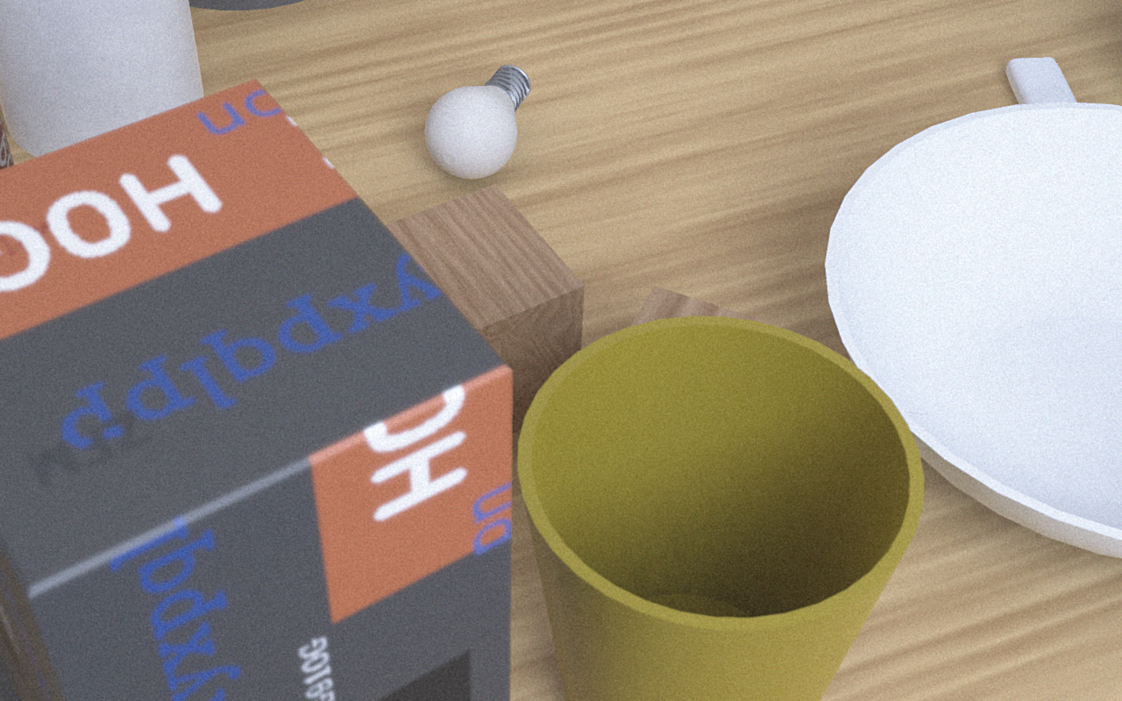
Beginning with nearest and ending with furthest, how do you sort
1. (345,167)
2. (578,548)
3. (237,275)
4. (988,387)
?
(237,275) → (578,548) → (988,387) → (345,167)

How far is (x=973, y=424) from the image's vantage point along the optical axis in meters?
0.476

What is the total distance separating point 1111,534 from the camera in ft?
1.294

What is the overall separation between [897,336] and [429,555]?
27.1 centimetres

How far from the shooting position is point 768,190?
21.72 inches

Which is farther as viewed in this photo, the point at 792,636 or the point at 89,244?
the point at 792,636

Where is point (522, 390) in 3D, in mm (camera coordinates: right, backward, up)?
(-11, -463, -11)

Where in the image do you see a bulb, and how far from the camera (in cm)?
(477, 124), 52.9 cm

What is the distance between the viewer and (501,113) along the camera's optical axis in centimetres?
53.5

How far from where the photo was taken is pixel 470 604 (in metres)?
0.258

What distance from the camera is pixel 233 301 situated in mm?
231

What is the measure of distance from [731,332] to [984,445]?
127 millimetres

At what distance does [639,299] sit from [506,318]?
8.6 cm

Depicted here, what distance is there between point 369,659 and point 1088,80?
438 mm

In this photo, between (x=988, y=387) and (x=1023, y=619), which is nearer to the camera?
(x=1023, y=619)

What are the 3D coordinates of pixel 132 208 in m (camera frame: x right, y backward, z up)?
(-0.064, -0.244, 0.021)

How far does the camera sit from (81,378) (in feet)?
0.724

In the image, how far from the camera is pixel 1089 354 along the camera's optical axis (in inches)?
19.57
